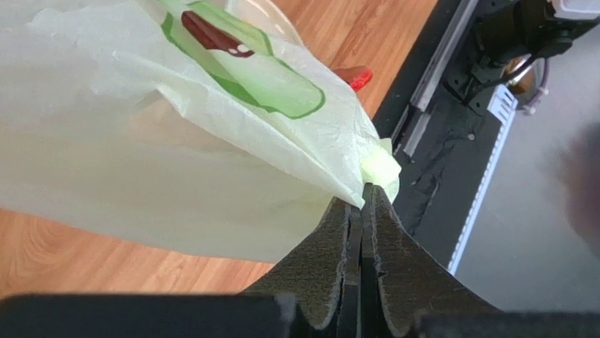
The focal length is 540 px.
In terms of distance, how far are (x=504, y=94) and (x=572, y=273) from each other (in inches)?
9.65

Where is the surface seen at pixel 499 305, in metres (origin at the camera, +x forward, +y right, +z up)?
(0.587, 0.221, -0.151)

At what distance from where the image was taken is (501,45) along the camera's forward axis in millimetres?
598

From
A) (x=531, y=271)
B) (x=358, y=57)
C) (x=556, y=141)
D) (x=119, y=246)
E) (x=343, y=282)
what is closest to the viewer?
(x=343, y=282)

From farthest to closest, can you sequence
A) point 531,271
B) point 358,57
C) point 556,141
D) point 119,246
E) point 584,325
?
1. point 556,141
2. point 531,271
3. point 358,57
4. point 119,246
5. point 584,325

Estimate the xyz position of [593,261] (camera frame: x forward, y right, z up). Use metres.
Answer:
(0.687, 0.390, -0.124)

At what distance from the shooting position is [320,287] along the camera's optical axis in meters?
0.083

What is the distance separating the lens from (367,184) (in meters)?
0.144

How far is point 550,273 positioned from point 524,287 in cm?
5.3

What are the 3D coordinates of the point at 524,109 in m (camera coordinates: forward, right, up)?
(0.659, 0.286, 0.076)

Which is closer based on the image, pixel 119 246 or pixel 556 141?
pixel 119 246

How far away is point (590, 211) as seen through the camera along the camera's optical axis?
70.2 centimetres

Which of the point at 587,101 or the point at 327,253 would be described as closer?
the point at 327,253

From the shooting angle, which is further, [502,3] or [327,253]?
[502,3]

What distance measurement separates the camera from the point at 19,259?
37.7cm

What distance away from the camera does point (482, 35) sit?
616mm

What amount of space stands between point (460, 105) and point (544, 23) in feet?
0.419

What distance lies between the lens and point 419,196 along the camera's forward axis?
55.1 cm

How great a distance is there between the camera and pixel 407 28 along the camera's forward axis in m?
0.583

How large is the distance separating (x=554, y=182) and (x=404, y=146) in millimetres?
253

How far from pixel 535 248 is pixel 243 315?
2.191 ft

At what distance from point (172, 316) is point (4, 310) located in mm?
11

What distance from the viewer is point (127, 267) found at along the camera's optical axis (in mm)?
409
